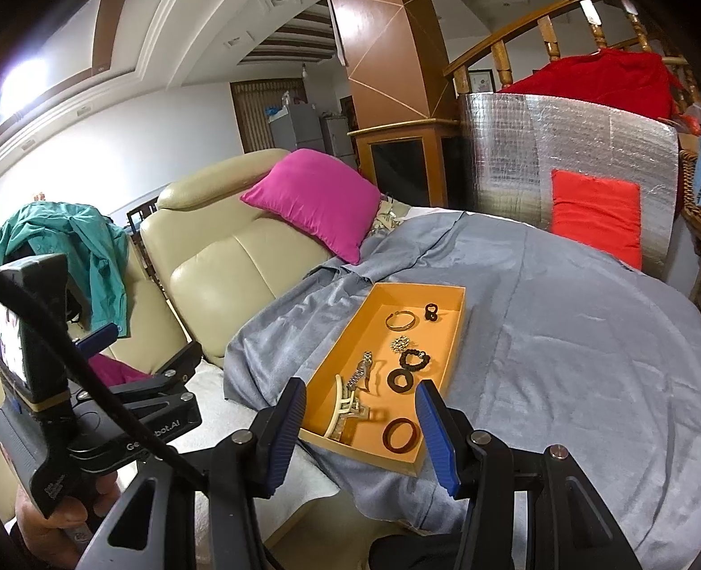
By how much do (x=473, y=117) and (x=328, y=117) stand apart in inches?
169.35

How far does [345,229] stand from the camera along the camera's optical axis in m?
0.784

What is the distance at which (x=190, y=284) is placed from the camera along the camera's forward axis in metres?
0.648

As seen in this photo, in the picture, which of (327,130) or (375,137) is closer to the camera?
(375,137)

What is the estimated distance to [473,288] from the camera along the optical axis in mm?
612

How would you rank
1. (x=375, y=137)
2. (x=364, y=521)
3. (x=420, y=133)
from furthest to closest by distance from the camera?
(x=375, y=137) → (x=420, y=133) → (x=364, y=521)

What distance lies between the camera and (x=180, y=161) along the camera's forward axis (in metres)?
3.150

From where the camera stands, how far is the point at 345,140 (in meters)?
4.657

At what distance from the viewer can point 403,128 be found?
993mm

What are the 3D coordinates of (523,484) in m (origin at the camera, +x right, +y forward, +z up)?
(0.060, 0.062, -0.067)

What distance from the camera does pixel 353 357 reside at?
0.499m

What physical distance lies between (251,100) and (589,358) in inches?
203.97

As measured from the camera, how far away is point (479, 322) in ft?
1.628

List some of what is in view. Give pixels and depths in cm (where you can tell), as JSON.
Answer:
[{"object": "red cushion", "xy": [595, 216]}, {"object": "orange tray", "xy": [354, 350], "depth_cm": 51.3}, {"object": "black scrunchie", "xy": [401, 380], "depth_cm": 42.4}, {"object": "brown bangle", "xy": [401, 435]}, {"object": "silver foil panel", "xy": [578, 148]}, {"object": "grey sheet", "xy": [555, 355], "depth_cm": 38.2}]

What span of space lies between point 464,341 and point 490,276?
11.02 inches

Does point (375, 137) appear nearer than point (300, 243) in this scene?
No

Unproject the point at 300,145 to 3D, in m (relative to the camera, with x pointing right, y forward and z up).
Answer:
(-0.822, 4.042, 2.298)

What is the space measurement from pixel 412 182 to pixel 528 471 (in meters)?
1.197
